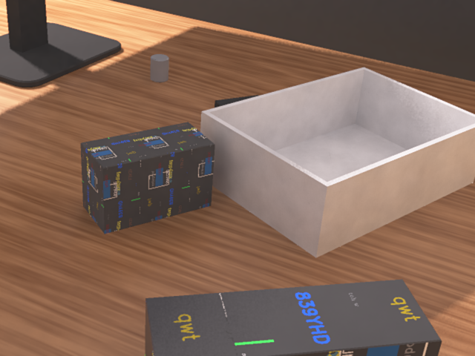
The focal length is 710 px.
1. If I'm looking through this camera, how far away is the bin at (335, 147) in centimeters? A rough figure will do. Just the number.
88
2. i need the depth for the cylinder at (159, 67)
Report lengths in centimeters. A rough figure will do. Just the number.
101
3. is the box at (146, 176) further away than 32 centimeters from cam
yes
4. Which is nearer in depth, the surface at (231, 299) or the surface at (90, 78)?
surface at (231, 299)
